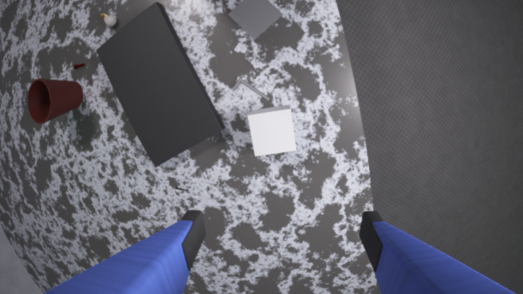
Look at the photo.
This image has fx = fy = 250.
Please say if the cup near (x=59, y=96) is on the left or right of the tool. left
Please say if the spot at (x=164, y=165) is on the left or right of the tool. left
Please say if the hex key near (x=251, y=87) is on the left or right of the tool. left
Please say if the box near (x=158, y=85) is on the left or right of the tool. left
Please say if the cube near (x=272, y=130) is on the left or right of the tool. left
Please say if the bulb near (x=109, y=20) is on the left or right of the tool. left
